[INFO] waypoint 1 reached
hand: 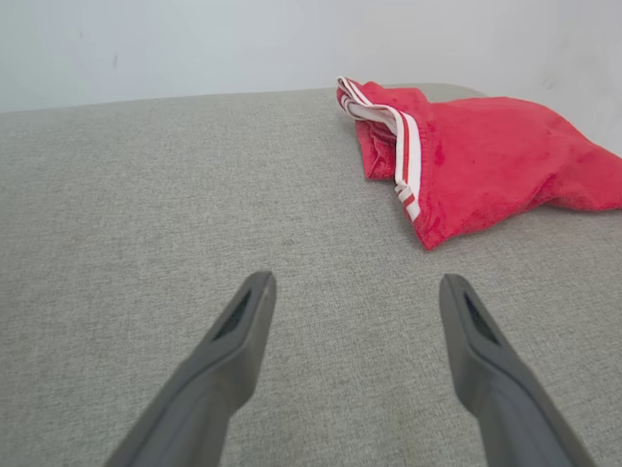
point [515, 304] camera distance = 21.1 cm
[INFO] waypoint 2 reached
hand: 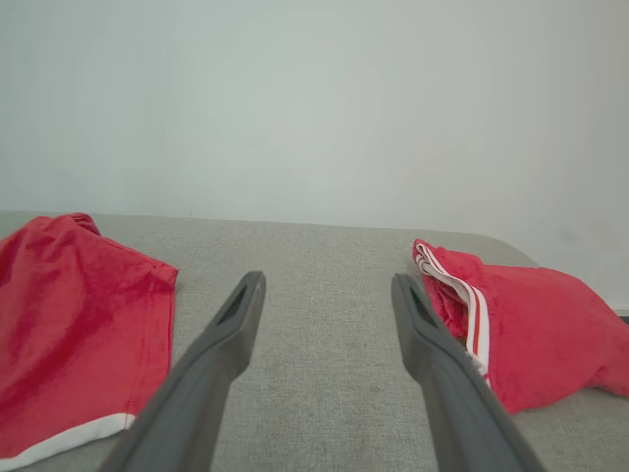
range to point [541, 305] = 27.9 cm
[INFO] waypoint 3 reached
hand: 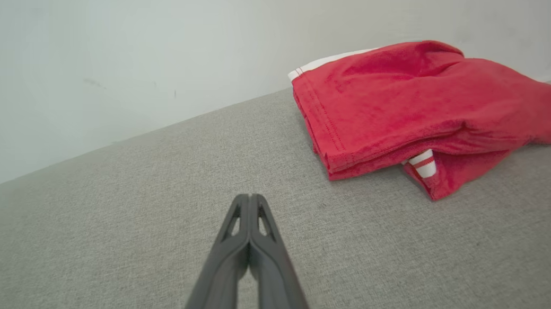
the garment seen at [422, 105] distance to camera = 21.7 cm
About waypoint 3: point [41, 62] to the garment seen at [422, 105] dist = 69.4 cm
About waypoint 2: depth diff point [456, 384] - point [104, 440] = -12.2 cm
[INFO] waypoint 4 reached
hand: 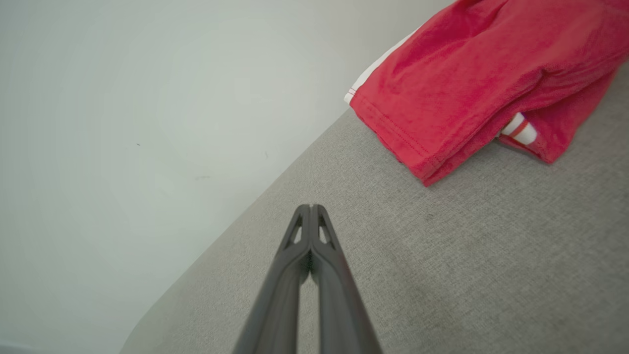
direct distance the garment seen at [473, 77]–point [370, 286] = 16.7 cm
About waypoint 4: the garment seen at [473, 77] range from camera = 16.8 cm
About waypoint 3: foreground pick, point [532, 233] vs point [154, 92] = Point [532, 233]
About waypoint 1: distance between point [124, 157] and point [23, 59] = 41.1 cm
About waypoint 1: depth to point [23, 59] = 59.2 cm
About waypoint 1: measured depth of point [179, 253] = 23.7 cm
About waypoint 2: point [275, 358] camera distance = 24.1 cm
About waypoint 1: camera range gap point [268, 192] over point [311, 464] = 11.7 cm
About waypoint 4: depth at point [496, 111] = 14.0 cm
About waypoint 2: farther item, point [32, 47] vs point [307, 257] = Point [32, 47]
